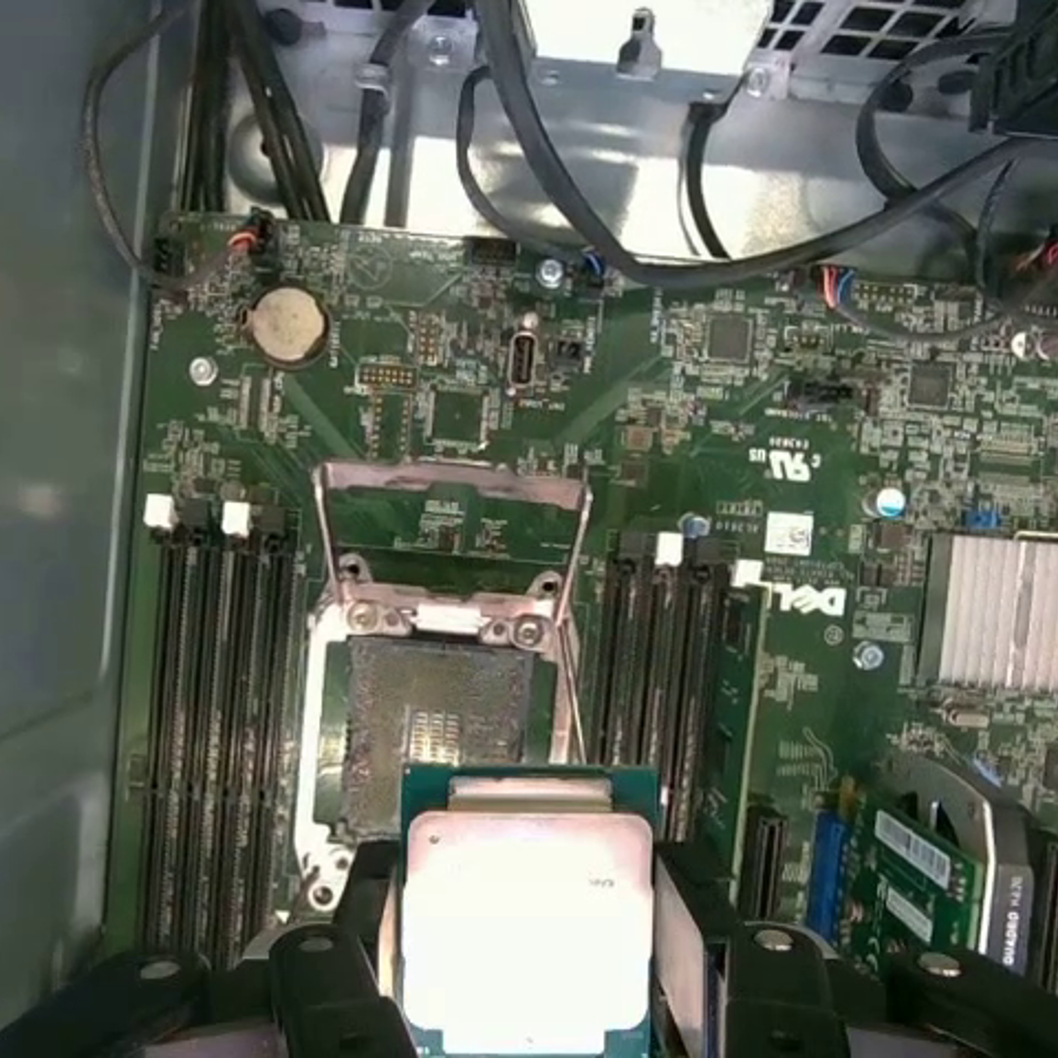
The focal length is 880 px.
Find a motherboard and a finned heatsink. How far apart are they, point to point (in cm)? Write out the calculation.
Motherboard: at (488, 505), depth ≈ 24.8 cm
Finned heatsink: at (1012, 605), depth ≈ 23.8 cm
Difference in the image plane ≈ 14.7 cm
Depth difference = 24.8 - 23.8 = 1.0 cm
Total distance = √(difference in the image plane² + depth difference²) = √(14.7² + 1.0²) = 14.7 cm
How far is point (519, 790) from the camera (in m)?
0.153
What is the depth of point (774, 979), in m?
0.098
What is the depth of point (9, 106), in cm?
17.1
